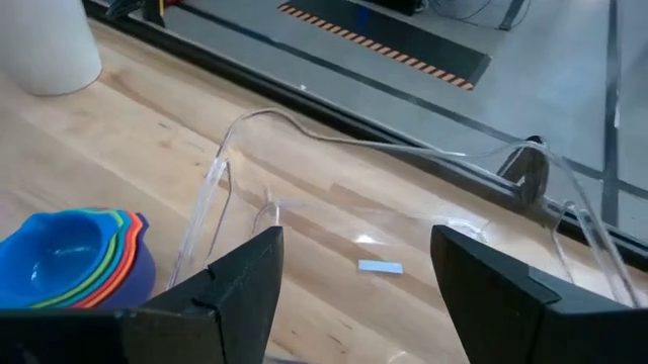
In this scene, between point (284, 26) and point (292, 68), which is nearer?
point (292, 68)

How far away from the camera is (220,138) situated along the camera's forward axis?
37.3 cm

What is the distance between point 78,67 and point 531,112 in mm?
2126

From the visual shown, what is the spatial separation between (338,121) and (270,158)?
0.303ft

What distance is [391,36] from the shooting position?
229.0 cm

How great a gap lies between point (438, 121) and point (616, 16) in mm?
2409

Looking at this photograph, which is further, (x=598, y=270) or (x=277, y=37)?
(x=277, y=37)

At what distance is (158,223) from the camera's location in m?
0.299

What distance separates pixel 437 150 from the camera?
37.2 centimetres

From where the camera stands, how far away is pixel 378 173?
14.33 inches

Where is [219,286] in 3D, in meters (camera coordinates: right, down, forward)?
(-0.022, 0.021, 0.065)

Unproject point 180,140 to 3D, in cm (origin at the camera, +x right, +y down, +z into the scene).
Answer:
(-16.8, -4.7, 36.6)

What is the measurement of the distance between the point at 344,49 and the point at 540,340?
2274 mm

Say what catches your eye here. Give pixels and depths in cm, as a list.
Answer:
- small pale label [380,267]: 29.5 cm

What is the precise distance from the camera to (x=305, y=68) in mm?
1976

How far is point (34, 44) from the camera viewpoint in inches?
13.31

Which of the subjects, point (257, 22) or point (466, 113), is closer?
point (466, 113)

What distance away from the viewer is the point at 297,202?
12.97 inches
